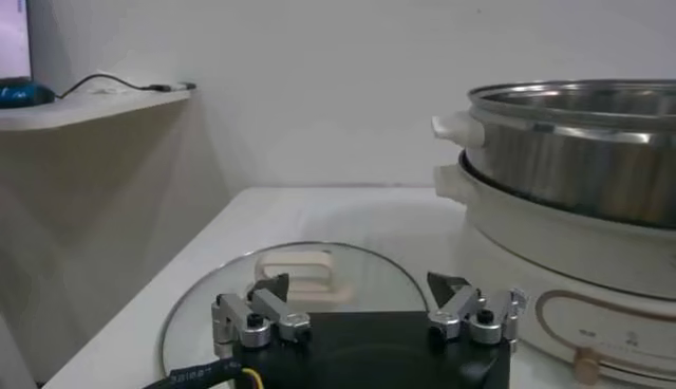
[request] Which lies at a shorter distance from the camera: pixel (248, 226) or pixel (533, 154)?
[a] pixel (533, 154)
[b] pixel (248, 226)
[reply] [a] pixel (533, 154)
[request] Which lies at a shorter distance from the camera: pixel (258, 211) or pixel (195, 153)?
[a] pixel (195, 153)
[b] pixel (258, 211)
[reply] [b] pixel (258, 211)
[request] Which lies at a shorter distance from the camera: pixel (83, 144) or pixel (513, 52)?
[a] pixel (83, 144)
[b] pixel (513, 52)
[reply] [b] pixel (513, 52)
